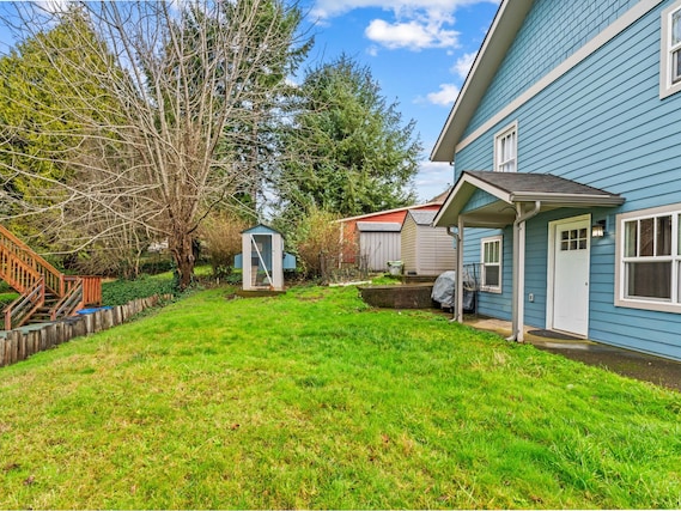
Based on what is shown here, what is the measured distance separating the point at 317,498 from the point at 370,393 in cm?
147

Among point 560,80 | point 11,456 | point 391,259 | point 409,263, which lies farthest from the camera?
point 391,259

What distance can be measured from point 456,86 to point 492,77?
6.02m

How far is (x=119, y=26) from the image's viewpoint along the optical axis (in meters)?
8.02

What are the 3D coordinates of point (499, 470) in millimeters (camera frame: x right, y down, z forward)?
(1040, 1417, 2353)

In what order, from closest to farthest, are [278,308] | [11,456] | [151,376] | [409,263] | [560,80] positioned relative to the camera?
[11,456]
[151,376]
[560,80]
[278,308]
[409,263]

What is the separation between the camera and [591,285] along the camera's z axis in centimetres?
591

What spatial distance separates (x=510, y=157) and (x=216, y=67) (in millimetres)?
8088

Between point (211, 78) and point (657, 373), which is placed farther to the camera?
point (211, 78)

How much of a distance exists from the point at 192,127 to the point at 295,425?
9.51 meters

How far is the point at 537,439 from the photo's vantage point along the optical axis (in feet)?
8.91

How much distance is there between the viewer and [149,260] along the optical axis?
19.0 meters

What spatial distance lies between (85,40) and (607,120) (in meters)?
10.7

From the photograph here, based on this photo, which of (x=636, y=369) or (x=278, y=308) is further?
(x=278, y=308)

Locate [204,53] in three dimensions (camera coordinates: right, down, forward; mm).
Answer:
(-3548, -5230, 8895)

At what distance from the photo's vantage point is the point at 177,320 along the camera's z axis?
6.88 m

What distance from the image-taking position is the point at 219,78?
31.4 ft

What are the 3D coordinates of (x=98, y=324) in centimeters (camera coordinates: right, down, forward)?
(-546, 157, 763)

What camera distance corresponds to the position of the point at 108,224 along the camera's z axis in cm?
1107

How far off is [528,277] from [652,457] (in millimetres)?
5547

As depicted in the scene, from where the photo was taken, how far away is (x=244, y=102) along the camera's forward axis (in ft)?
34.7

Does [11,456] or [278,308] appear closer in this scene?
[11,456]

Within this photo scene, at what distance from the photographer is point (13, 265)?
36.8ft
